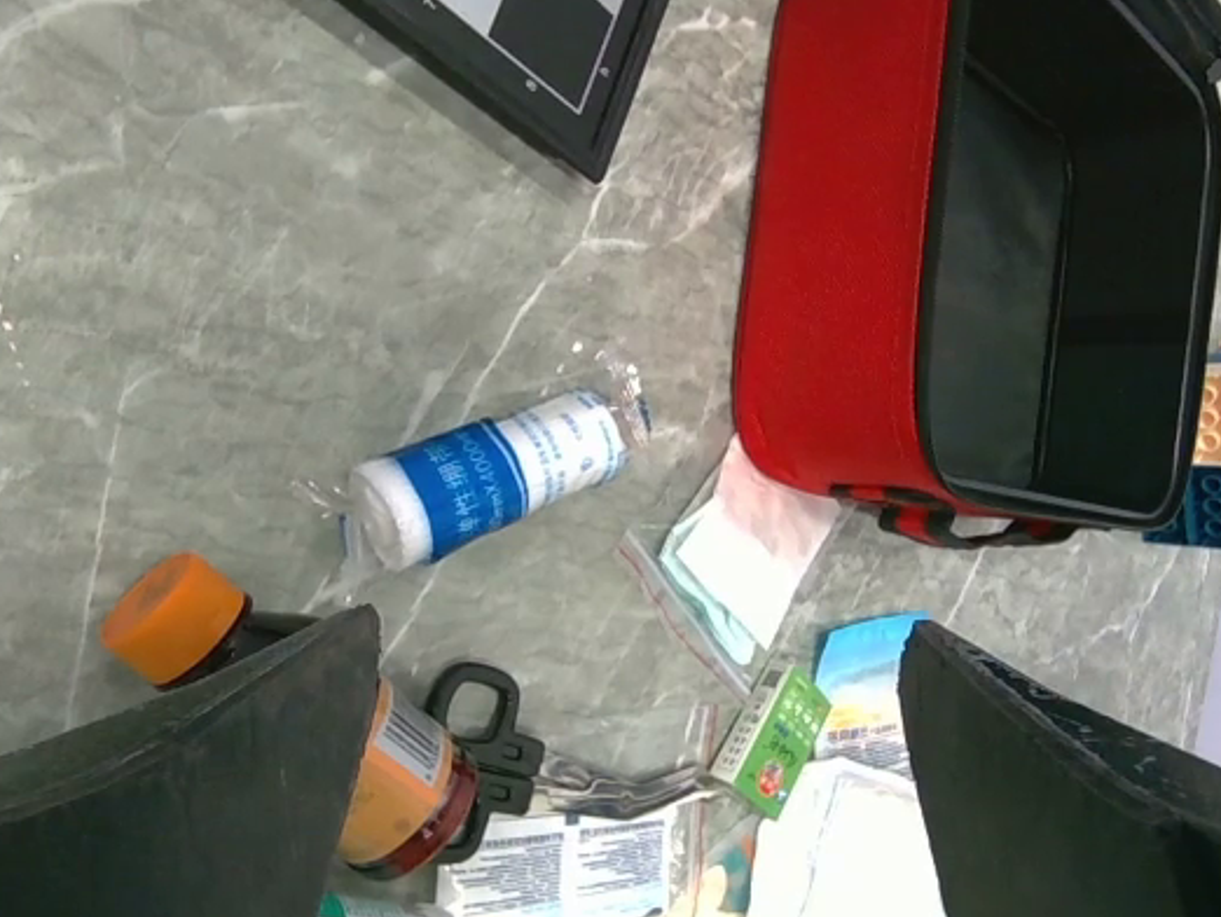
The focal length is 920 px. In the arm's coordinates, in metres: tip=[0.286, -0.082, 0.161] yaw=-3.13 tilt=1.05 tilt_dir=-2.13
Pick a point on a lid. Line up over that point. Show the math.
Lid: pixel (185, 604)
Where the gripper would land: (296, 558)
Error right in the image ~ -0.037 m
Error up in the image ~ -0.006 m
Image right, in the arm's axes = (cos(yaw), sin(yaw)) = (cos(-3.13), sin(-3.13)) = (-1.000, -0.012)
Image up, in the arm's axes = (-sin(yaw), cos(yaw)) = (0.012, -1.000)
Move = error right * image right + error up * image up = -0.037 * (-1.000, -0.012) + (-0.006) * (0.012, -1.000) = (0.037, 0.006) m
Goal = tip + move = (0.286, -0.082) + (0.037, 0.006) = (0.323, -0.076) m
Length of the move = sqrt(0.037**2 + 0.006**2) = 0.037 m
Lined up already (within 0.02 m)? 0.037 >= 0.02, so no
